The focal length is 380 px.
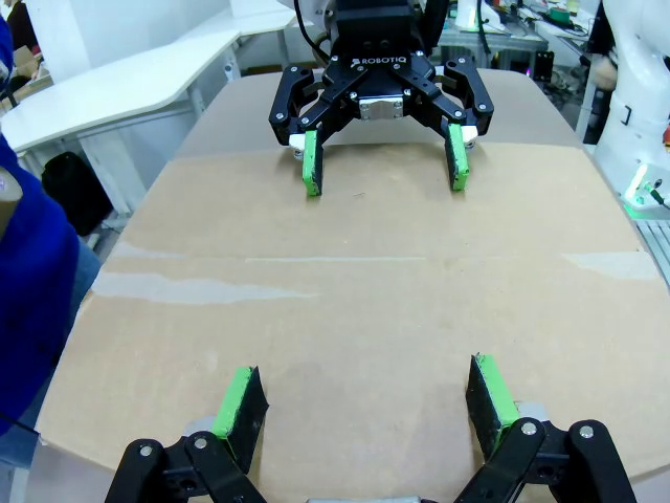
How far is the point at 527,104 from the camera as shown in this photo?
55.8cm

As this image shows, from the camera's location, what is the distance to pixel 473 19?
4.341 feet

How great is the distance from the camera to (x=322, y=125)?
0.28m

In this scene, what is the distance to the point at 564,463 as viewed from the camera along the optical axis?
0.08 meters

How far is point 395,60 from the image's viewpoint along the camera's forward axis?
28.3 cm

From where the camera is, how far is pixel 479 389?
13.1 centimetres

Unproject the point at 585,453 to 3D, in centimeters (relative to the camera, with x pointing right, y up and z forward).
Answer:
(6.9, -5.2, 7.5)

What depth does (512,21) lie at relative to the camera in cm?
139.2

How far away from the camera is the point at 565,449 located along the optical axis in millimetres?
84

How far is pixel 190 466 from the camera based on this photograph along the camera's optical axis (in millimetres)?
96
